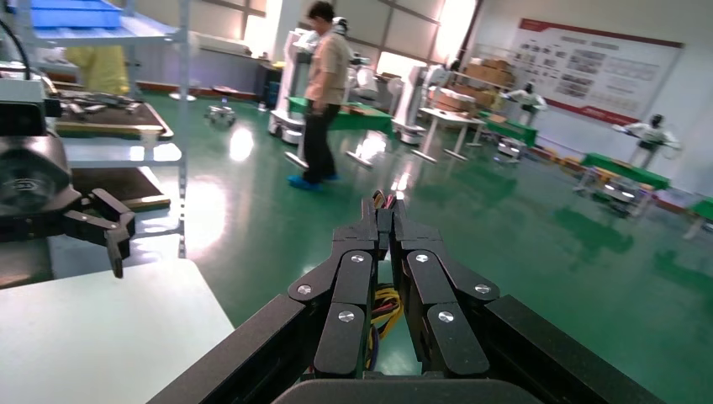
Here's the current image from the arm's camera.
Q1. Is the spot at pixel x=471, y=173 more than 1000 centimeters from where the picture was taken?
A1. no

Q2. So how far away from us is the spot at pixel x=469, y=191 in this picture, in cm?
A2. That's 497.5 centimeters.

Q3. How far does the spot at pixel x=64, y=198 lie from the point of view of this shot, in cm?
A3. Approximately 33.9 centimeters.

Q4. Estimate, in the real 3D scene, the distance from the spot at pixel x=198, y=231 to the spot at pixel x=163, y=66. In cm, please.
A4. roughly 439.4 centimeters

